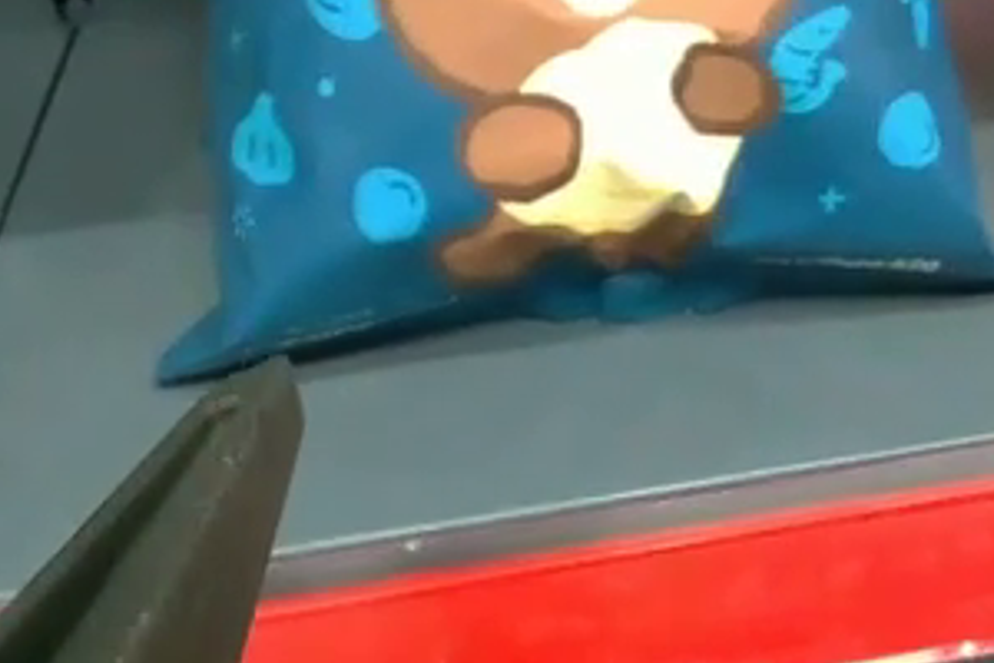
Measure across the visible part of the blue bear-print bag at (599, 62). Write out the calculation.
Actual size ≈ 16.7 cm
Edges: (213, 107), (941, 24)
Apparent size = √((941 − 213)² + (107 − 24)²) = 733 px
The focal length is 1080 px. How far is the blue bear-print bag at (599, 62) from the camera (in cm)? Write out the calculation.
Distance from the camera = focal length × actual size ÷ apparent size = 1080 × 16.7 ÷ 733 = 24.6 cm
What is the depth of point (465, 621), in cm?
22.1
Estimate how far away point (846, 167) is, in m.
0.239
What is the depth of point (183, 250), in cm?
29.8
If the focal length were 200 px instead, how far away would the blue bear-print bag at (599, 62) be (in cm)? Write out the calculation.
Distance from the camera = focal length × actual size ÷ apparent size = 200 × 16.7 ÷ 733 = 4.6 cm
